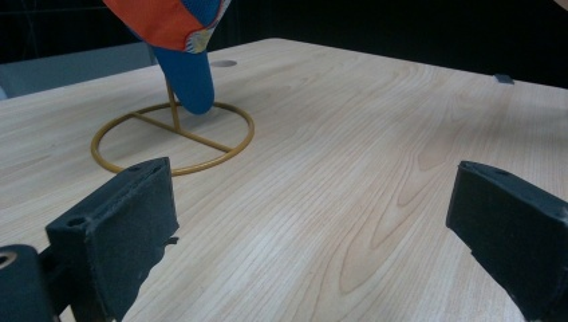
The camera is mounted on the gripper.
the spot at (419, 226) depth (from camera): 200 mm
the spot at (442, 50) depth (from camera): 773 mm
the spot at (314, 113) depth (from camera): 357 mm
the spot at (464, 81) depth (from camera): 474 mm
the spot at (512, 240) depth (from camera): 70 mm
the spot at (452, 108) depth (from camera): 376 mm
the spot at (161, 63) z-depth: 264 mm
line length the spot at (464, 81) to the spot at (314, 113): 293 mm
